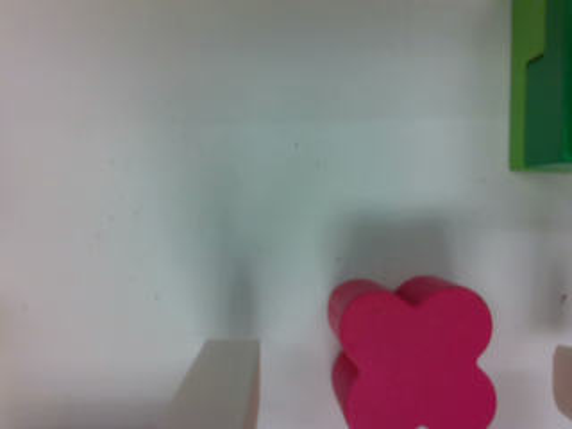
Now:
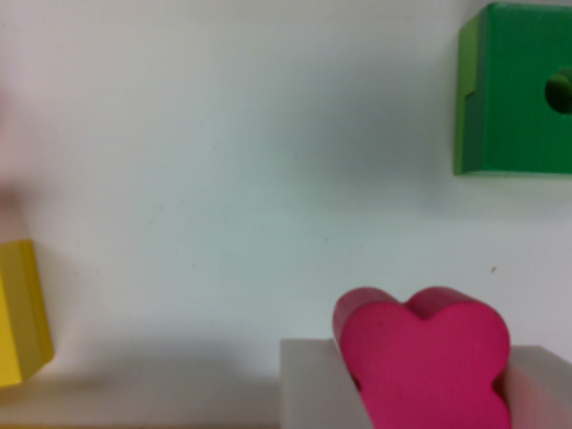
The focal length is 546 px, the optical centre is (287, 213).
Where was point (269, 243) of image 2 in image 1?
[264, 266]
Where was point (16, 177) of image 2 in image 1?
out of view
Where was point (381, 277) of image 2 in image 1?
hidden
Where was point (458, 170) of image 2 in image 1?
[518, 165]
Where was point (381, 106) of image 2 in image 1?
[412, 80]
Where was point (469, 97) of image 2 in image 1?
[533, 62]
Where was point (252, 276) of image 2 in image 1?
[243, 310]
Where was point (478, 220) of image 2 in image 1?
[542, 231]
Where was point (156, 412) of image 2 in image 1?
out of view
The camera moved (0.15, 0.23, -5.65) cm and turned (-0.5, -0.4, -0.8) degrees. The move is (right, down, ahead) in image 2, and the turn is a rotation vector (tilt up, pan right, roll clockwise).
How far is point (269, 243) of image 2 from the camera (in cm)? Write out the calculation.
Same point in image 1: (264, 266)
Lens distortion: small
With the camera's turn undone = (264, 266) rotated by (0.5, 0.4, 0.8) degrees = (267, 261)
Parallax in y = 261 - 243 = 18 px
Pixels from centre = 261 - 213 = 48 px
Depth = (focal length * move down - pixels from centre * move ahead) / parallax = (546 * 0.23 - 48 * (-5.65)) / 18 = (125.58 - (-271.2)) / 18 = 396.78 / 18 = 22.0 cm
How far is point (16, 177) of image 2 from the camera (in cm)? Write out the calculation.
Same point in image 1: out of view, so can't triangulate
Depth by eye ~ 21.9 cm
